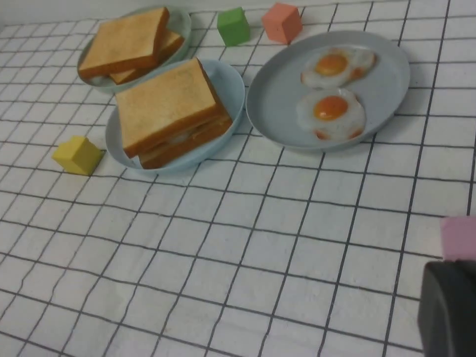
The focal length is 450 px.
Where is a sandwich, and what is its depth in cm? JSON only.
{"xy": [129, 36], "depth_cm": 65.2}
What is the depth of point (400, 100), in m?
0.46
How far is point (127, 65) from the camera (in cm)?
62.8
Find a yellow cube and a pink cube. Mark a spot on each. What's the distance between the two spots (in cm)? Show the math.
Yellow cube: pixel (78, 155), depth ≈ 54.4 cm
Pink cube: pixel (466, 231), depth ≈ 34.3 cm
Offset in the image plane ≈ 38.8 cm
Depth offset = 54.4 - 34.3 = 20.1 cm
Total distance = sqrt(offset in the image plane^2 + depth offset^2) = sqrt(38.8^2 + 20.1^2) = 43.7 cm
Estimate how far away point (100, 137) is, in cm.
59.9
